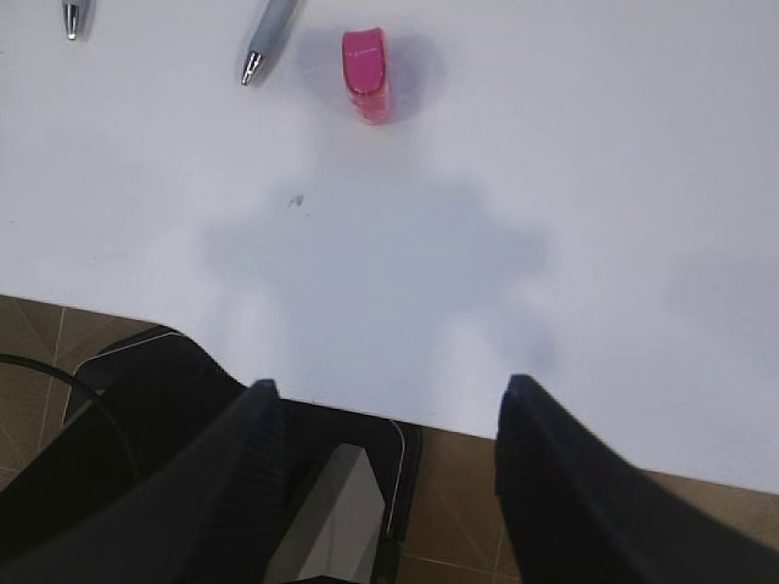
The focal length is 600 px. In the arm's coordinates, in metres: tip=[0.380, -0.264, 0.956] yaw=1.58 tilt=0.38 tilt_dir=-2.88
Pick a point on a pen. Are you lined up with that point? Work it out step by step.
Pen: at (261, 39)
Spot straight below the gripper: (414, 301)
Offset right in the image ≈ -0.075 m
Offset up in the image ≈ 0.128 m
Image right, in the arm's axes = (cos(yaw), sin(yaw)) = (cos(1.58), sin(1.58)) = (-0.009, 1.000)
Image up, in the arm's axes = (-sin(yaw), cos(yaw)) = (-1.000, -0.009)
Move = offset right · image right + offset up · image up = -0.075 · (-0.009, 1.000) + 0.128 · (-1.000, -0.009) = (-0.127, -0.076) m
Target = tip + move = (0.380, -0.264) + (-0.127, -0.076) = (0.253, -0.340) m
Length of the move = √((-0.127)² + (-0.076)²) = 0.148 m
Lined up (within 0.02 m)? 0.148 ≥ 0.02, so no
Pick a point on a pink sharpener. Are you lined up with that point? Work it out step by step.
Pink sharpener: at (363, 48)
Spot straight below the gripper: (414, 301)
Offset right in the image ≈ -0.021 m
Offset up in the image ≈ 0.114 m
Image right, in the arm's axes = (cos(yaw), sin(yaw)) = (cos(1.58), sin(1.58)) = (-0.009, 1.000)
Image up, in the arm's axes = (-sin(yaw), cos(yaw)) = (-1.000, -0.009)
Move = offset right · image right + offset up · image up = -0.021 · (-0.009, 1.000) + 0.114 · (-1.000, -0.009) = (-0.114, -0.022) m
Target = tip + move = (0.380, -0.264) + (-0.114, -0.022) = (0.266, -0.286) m
Length of the move = √((-0.114)² + (-0.022)²) = 0.116 m
Lined up (within 0.02 m)? 0.116 ≥ 0.02, so no
